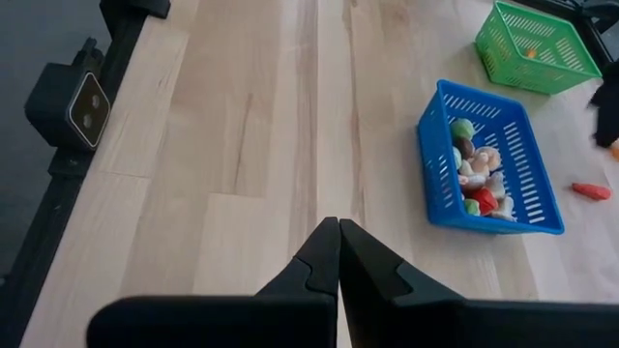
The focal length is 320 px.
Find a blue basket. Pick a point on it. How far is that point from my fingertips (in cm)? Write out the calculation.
Where the fingertips would meet: at (341, 230), depth ~ 10.9 cm
Blue basket: at (495, 112), depth ~ 35.5 cm
Forward = object depth - fingertip depth = 35.5 - 10.9 = 24.6 cm
Right of the fingertips ~ 19.9 cm
Down from the fingertips ~ -9.1 cm
Total distance = sqrt(forward**2 + right**2 + down**2) = sqrt(24.6**2 + 19.9**2 + (-9.1)**2) = 32.9 cm
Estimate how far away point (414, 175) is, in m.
0.33
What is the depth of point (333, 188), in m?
0.30
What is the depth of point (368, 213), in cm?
29.6
